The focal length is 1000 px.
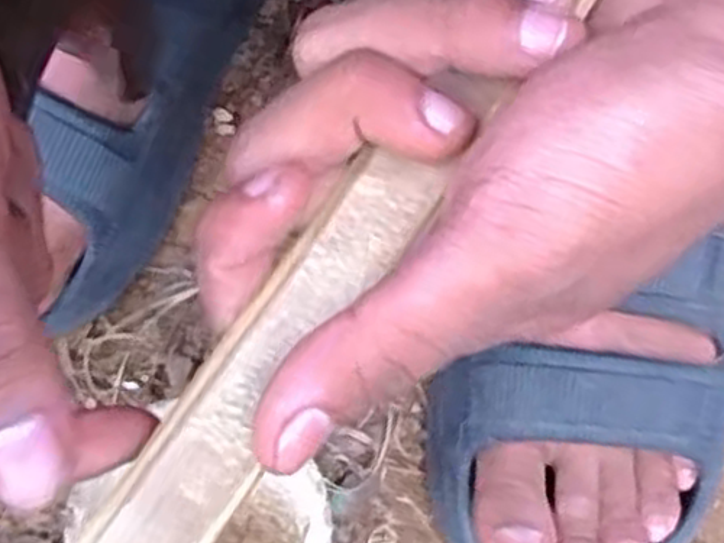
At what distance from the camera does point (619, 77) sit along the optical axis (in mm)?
179

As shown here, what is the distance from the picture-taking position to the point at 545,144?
17.6cm

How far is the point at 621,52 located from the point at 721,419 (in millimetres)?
248

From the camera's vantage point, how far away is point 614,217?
0.17 metres

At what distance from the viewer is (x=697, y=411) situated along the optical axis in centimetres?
38.5

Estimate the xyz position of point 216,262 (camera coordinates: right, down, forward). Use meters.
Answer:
(-0.030, -0.001, 0.200)

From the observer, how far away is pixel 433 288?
17.9 cm

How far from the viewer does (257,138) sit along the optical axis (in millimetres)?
205

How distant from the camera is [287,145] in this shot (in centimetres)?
20.1

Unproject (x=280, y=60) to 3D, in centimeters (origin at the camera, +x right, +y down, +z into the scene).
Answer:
(-3.9, -9.7, 46.8)

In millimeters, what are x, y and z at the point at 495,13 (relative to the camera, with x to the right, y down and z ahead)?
(25, -49, 199)

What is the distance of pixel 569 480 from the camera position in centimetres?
38.8

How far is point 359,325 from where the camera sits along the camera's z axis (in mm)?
182
